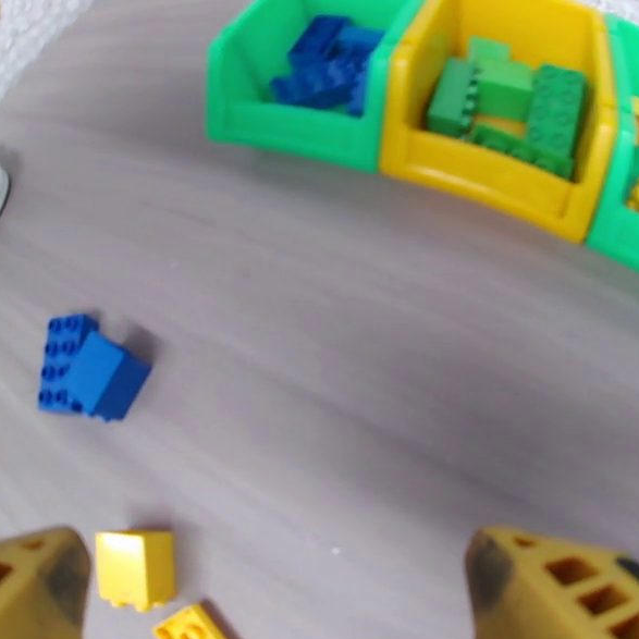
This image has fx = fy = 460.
Which side, right or left, should the arm veer to avoid clipping the short blue brick @ (106, 378)?

right

If each object's y is its pixel distance from the top edge of the image, which is nearer zero, the yellow brick @ (133, 560) or the short blue brick @ (106, 378)?

the short blue brick

If the wrist camera were remounted upside down, on which side of the yellow brick @ (133, 560) would the gripper show up in its photos, right or left?

left

To line up the gripper with the short blue brick @ (106, 378), which way, left or right, should the gripper be moved in the camera's view?

left

